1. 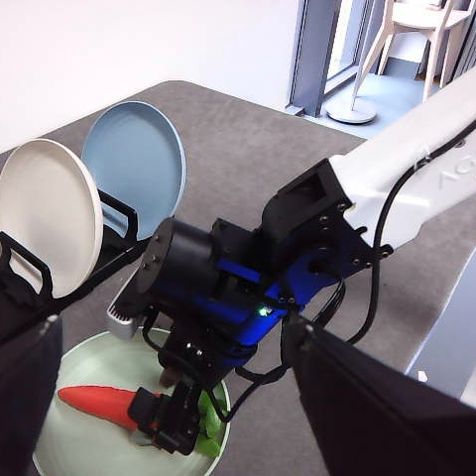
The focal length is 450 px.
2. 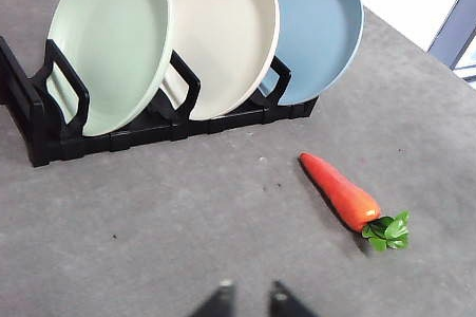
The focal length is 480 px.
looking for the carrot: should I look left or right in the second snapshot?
right
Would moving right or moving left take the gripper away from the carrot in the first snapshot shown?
right
